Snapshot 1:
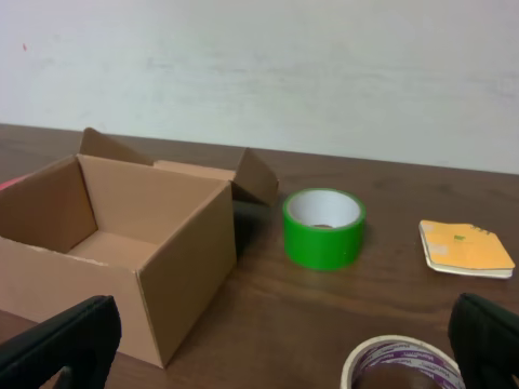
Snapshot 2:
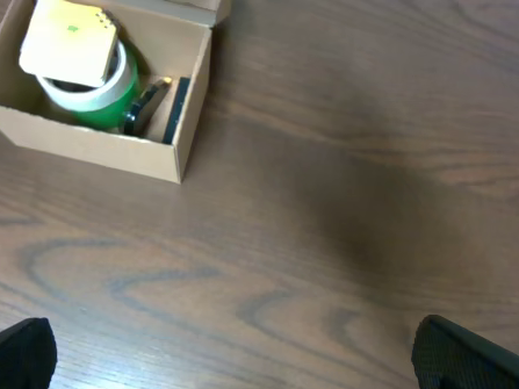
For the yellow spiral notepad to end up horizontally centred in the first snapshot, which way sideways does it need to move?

left

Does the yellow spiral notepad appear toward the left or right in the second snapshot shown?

left

